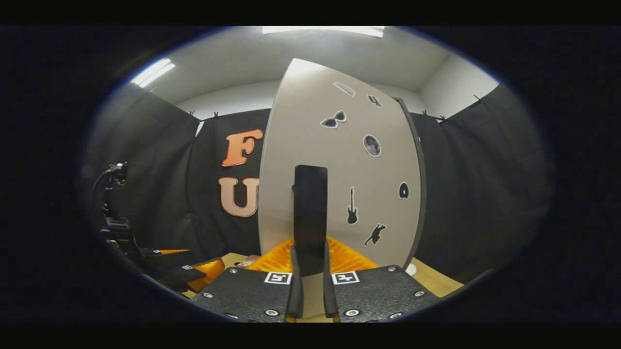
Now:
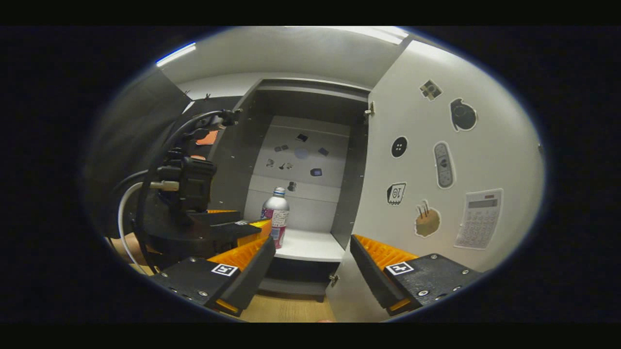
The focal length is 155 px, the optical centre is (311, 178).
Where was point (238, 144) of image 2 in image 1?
hidden
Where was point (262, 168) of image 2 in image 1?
hidden
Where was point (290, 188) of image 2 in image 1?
hidden
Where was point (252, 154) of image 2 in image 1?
hidden
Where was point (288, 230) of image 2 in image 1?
hidden
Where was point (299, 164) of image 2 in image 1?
hidden
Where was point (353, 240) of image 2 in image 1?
moved
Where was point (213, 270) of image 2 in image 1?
on the gripper
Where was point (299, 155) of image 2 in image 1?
hidden
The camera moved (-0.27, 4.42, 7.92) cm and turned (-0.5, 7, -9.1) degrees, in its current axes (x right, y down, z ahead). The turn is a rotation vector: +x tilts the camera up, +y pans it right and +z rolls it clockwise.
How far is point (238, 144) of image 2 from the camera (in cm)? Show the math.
In image 1: hidden, so can't triangulate
Estimated depth ≈ 42.2 cm
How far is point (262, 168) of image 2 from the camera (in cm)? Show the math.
In image 1: hidden, so can't triangulate
Estimated depth ≈ 62.4 cm
